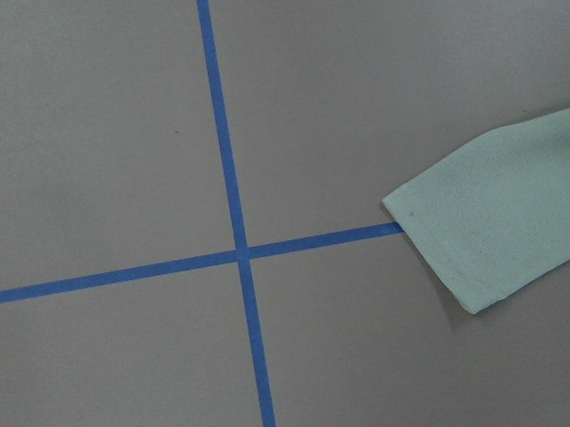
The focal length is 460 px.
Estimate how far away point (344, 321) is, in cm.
37.8
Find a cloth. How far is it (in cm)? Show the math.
Position in the image: (528, 196)
Edge pixels: (493, 130), (566, 261)
Apparent size = sqrt((566 - 493)^2 + (261 - 130)^2) = 150 px
Physical size ≈ 12.4 cm
Depth = focal length * physical size / apparent size = 460 * 12.4 / 150 = 38.0 cm
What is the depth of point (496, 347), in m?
0.374
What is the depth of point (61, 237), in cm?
38.7
